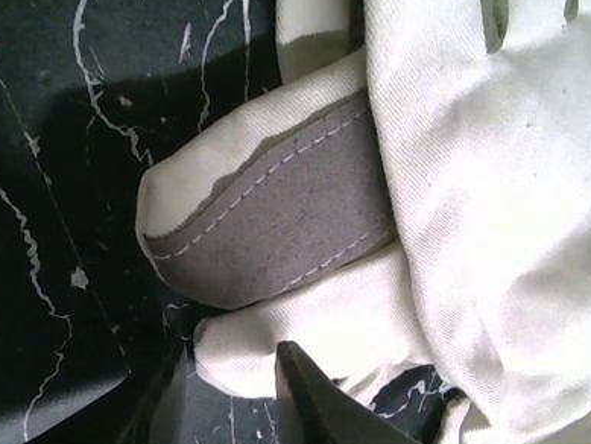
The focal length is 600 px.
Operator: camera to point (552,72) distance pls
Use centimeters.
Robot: 16.3 cm or so.
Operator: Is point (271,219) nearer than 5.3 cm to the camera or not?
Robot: no
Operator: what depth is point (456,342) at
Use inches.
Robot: I'd estimate 6.8 in.
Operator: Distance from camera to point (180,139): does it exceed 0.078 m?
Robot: yes
